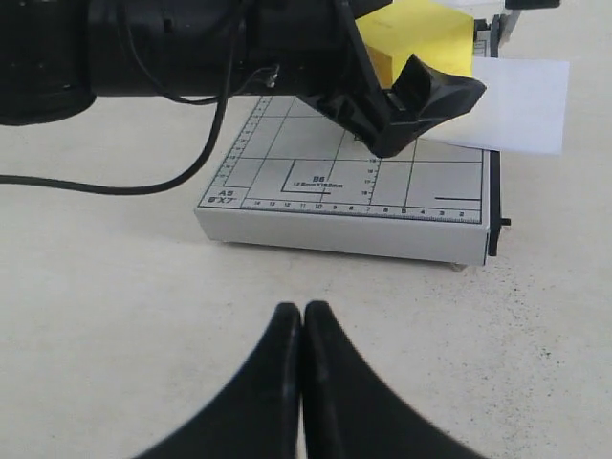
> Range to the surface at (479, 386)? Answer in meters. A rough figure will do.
Roughly 0.22 m from the viewpoint.
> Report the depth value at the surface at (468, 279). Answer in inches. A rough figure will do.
The surface at (468, 279) sits about 11 in away.
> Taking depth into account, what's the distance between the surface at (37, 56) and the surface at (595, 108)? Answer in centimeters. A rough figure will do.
Around 36 cm, point to point.
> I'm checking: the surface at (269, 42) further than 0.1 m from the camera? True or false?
true
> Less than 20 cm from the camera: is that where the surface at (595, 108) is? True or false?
false
